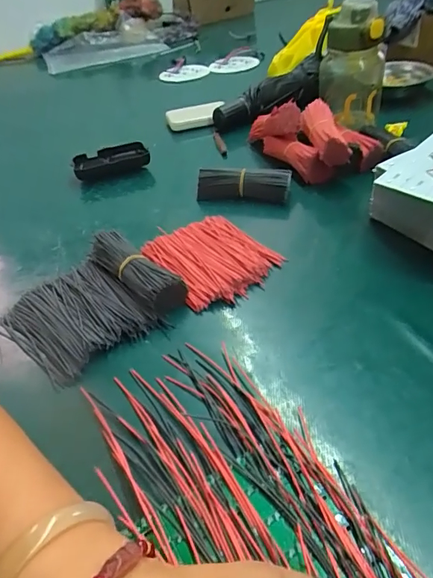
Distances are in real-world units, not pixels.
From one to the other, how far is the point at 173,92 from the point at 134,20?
1.086 ft

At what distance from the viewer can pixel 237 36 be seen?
1.088 m

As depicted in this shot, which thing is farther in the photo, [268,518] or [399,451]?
[399,451]

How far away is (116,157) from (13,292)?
28.3 centimetres

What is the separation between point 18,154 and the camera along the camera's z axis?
1.324 metres

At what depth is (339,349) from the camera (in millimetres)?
345

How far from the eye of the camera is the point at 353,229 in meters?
0.477

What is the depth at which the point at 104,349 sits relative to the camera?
1.193 feet

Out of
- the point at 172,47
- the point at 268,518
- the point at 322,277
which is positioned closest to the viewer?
the point at 268,518

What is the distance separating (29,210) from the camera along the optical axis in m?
1.447

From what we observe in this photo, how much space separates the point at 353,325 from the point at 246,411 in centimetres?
12.5

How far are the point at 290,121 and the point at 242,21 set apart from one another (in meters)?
0.779

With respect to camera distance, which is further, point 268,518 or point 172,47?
point 172,47

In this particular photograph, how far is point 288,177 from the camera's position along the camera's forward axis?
50.9cm

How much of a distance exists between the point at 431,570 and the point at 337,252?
0.296 m

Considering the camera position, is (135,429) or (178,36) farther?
(178,36)

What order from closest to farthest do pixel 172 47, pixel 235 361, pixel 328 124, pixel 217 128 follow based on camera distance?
pixel 235 361 < pixel 328 124 < pixel 217 128 < pixel 172 47

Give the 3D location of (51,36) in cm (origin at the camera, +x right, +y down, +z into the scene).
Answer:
(-46.4, -70.9, 121.4)

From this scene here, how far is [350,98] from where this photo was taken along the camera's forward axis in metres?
0.587

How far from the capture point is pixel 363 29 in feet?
1.733

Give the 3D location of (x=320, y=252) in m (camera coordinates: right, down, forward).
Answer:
(0.112, -0.039, 0.465)

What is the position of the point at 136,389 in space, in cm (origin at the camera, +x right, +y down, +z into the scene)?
(-6.2, 7.8, 33.5)

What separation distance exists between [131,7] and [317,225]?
961mm
